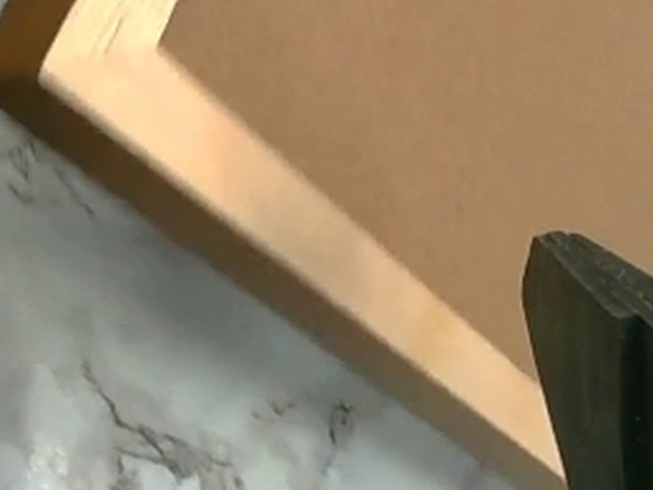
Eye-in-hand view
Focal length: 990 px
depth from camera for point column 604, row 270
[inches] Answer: 5.0 in
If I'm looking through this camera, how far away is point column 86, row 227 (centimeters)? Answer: 27.0 cm
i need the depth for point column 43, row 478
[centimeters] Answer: 25.5 cm
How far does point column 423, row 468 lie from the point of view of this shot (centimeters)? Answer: 31.4 cm
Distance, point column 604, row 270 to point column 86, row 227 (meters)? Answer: 0.176 m
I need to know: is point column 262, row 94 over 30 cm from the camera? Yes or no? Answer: no
